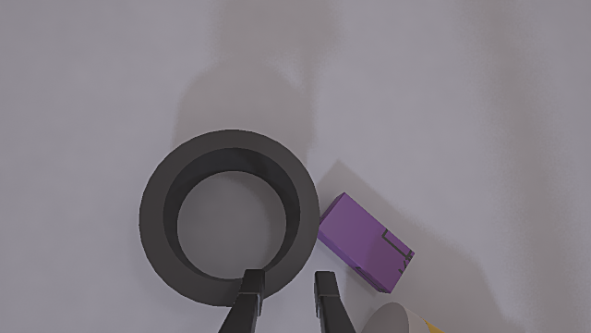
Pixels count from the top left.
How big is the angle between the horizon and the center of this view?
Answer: roughly 68 degrees
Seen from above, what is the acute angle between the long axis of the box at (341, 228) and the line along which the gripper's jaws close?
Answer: roughly 38 degrees
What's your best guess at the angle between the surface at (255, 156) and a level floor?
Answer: roughly 90 degrees
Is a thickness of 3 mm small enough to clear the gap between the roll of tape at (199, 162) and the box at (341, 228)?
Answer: yes
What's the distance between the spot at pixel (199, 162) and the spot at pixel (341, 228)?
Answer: roughly 104 mm
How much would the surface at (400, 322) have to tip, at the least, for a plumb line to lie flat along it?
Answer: roughly 0 degrees
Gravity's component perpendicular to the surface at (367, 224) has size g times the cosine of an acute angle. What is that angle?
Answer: roughly 0 degrees
